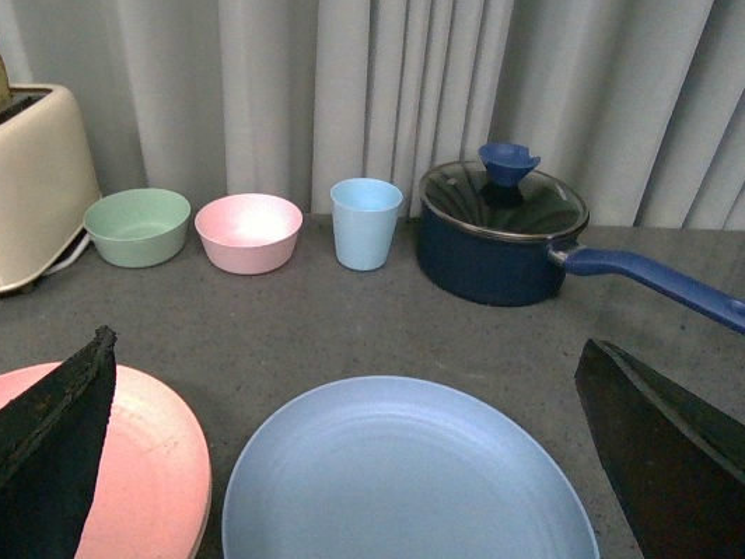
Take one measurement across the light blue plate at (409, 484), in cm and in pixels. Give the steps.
Physical size ≈ 21.3 cm
Edge pixels: (234, 467), (558, 467)
Apparent size = 558 - 234 = 324 px
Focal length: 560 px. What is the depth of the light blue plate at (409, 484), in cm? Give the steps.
Depth = focal length × physical size / apparent size = 560 × 21.3 / 324 = 36.8 cm
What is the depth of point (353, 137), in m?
0.666
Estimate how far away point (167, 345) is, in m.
0.512
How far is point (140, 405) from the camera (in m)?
0.416
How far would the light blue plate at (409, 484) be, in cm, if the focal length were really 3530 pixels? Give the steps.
Depth = focal length × physical size / apparent size = 3530 × 21.3 / 324 = 232.1 cm
